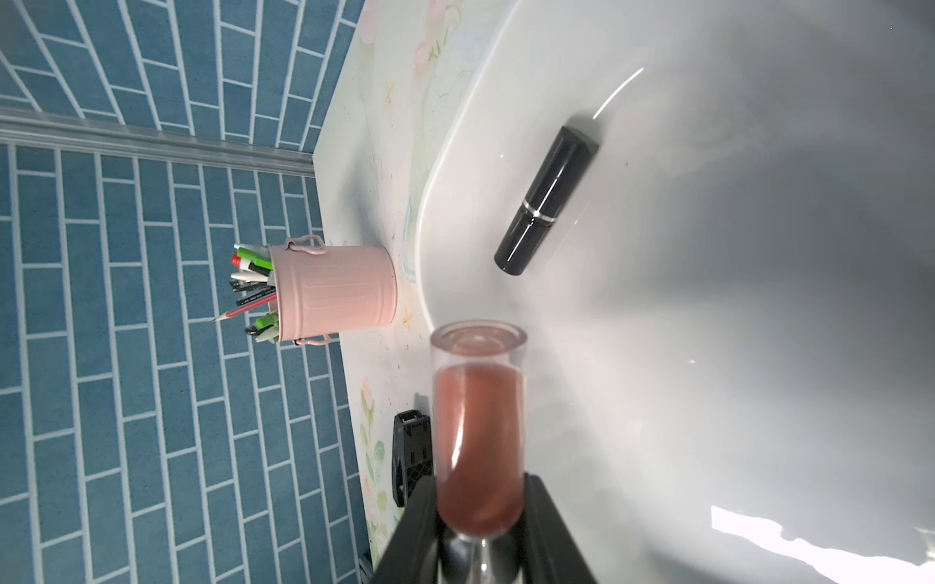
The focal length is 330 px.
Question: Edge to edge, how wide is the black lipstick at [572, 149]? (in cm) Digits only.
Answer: 2

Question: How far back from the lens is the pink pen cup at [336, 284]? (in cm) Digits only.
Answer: 33

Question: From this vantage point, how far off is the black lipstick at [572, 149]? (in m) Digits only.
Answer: 0.15

